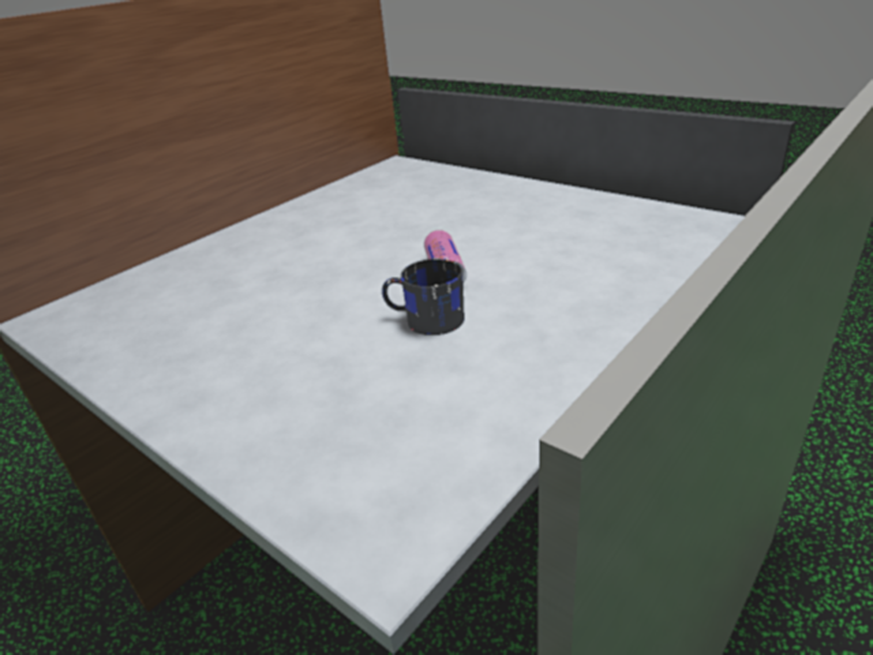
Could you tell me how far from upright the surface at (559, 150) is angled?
0°
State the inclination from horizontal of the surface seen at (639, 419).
90°
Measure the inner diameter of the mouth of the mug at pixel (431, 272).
8 centimetres
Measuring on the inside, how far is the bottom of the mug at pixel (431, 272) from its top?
8 centimetres
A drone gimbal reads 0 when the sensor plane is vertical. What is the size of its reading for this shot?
32°
